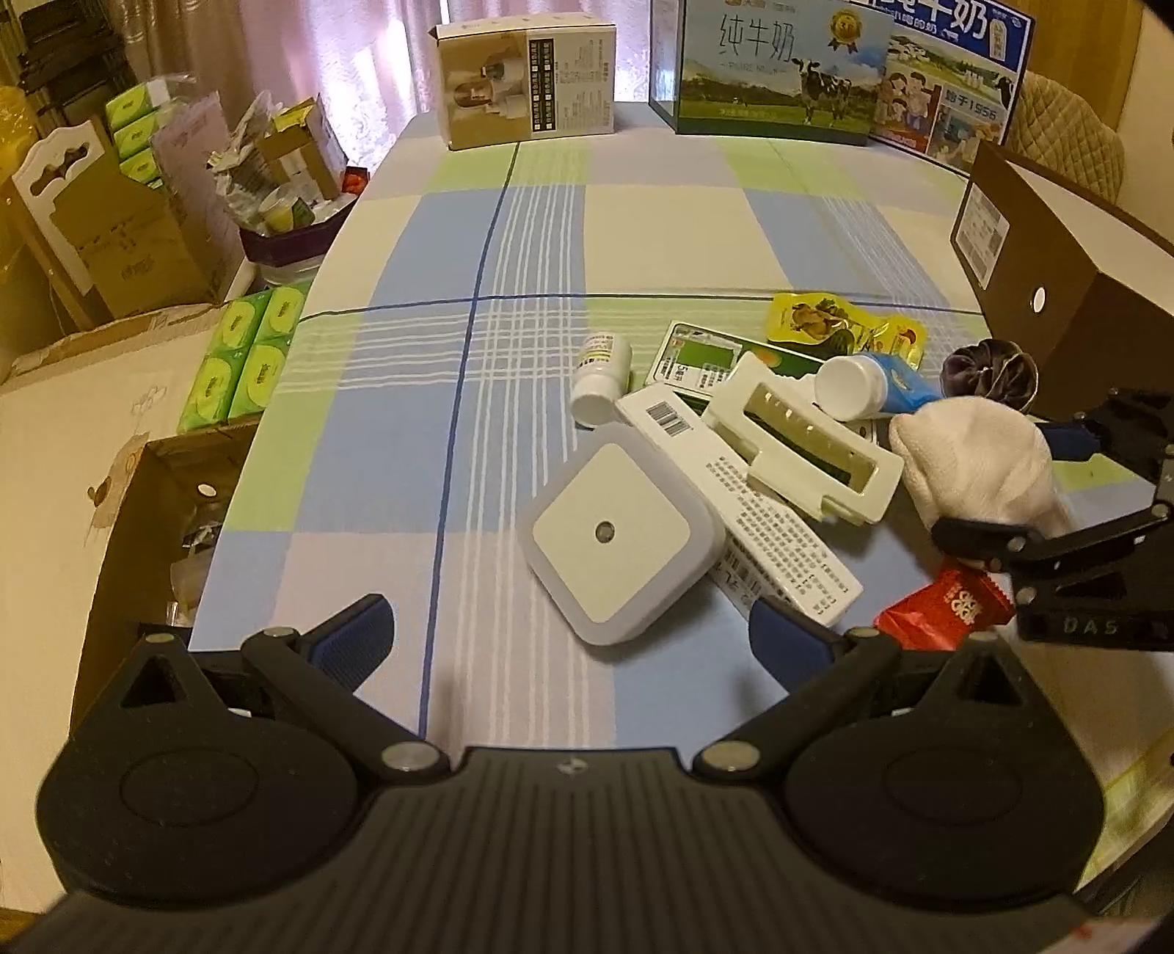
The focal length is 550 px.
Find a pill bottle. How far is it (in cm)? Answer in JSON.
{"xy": [602, 374], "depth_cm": 26.1}
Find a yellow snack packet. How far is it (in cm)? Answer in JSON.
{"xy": [815, 318], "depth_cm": 30.0}
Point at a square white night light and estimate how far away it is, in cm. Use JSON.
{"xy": [616, 539], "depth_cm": 18.9}
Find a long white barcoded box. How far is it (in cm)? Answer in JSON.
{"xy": [777, 535], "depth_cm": 18.9}
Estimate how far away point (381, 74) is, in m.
1.152
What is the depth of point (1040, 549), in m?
0.141
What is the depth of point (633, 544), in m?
0.185
